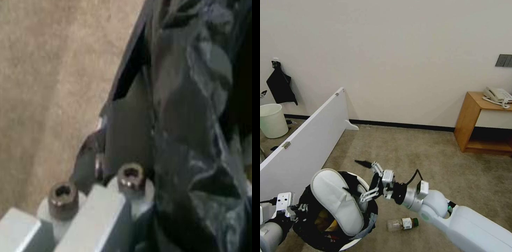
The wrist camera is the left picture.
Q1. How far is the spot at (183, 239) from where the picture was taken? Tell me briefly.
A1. The depth is 3.4 inches.

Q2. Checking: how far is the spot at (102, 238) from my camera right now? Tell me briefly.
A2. It's roughly 3.1 inches from the lens.

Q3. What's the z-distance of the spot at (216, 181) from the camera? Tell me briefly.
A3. Looks like 3.4 inches.

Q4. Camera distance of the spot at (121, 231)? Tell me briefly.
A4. Depth: 3.4 inches.

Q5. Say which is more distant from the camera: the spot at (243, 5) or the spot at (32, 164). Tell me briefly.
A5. I think the spot at (32, 164).

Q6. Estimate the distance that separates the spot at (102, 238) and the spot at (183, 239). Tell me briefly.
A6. Somewhere around 0.8 inches.

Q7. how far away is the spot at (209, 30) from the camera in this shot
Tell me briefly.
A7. 3.6 inches or so.

